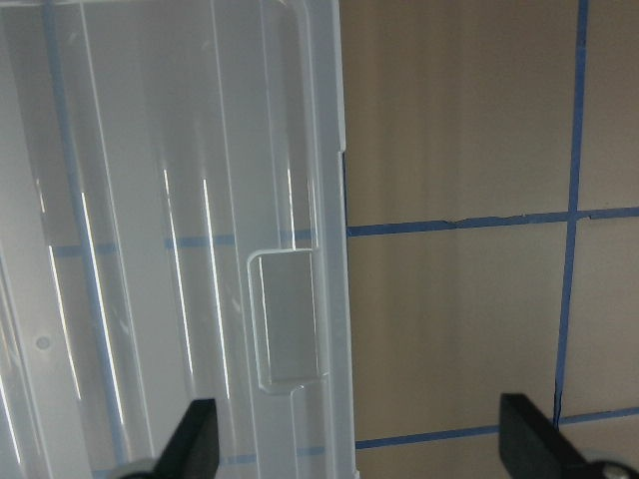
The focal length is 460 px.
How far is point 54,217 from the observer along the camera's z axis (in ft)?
1.361

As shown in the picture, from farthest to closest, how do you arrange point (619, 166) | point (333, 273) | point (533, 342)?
point (533, 342) → point (619, 166) → point (333, 273)

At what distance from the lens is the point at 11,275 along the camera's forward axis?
422mm

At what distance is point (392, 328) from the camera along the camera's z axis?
0.479 metres

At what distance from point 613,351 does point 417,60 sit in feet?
1.275

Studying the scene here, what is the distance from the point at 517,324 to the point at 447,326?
0.078 meters

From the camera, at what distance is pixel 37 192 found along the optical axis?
0.408 metres

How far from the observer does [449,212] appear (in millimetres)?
457

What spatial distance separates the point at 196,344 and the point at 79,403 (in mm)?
131

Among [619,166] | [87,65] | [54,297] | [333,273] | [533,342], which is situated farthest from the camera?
[533,342]

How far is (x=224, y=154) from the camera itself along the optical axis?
42.0 centimetres

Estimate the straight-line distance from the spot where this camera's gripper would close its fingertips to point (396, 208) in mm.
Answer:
309

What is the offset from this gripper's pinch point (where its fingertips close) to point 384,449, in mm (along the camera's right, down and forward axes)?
(55, 176, 351)

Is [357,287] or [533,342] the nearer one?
[357,287]

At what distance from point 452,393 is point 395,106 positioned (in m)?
0.312

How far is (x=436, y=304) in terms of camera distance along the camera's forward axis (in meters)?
0.478

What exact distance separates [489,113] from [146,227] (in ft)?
1.116

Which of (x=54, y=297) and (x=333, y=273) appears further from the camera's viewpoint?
(x=54, y=297)

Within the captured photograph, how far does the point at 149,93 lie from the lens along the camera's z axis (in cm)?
40.1

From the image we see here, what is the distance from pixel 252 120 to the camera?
41.6 centimetres

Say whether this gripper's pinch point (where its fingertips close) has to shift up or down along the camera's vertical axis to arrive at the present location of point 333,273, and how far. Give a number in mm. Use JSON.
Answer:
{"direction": "up", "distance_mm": 39}

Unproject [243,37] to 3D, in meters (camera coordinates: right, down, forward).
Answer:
(-0.071, -0.172, 0.399)

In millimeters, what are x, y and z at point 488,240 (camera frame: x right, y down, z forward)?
(166, 5, 469)

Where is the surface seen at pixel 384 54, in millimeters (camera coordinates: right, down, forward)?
(54, -164, 416)

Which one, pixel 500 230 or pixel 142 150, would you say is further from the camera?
pixel 500 230

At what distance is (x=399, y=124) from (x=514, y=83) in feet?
0.381

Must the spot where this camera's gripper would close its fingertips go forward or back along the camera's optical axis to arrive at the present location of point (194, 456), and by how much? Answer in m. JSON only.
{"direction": "back", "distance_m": 0.041}
